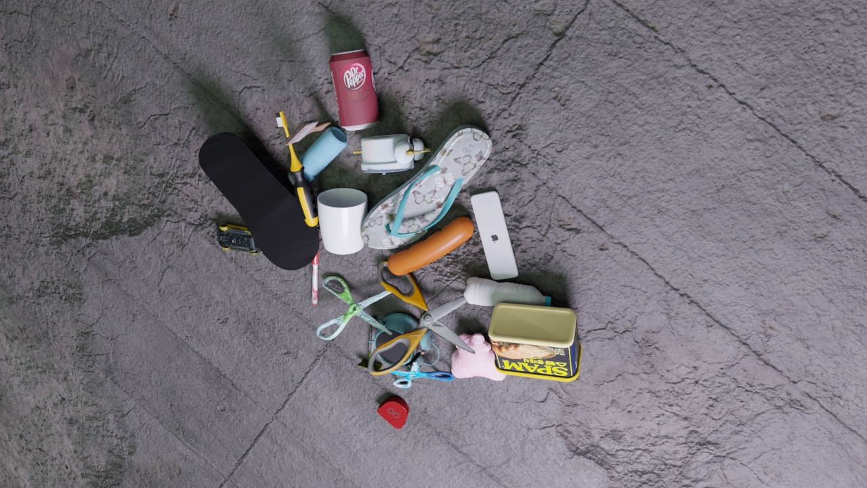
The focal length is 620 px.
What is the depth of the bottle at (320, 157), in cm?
103.0
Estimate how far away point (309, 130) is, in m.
0.949
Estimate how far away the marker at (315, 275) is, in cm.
112.4
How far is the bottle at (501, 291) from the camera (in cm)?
99.8
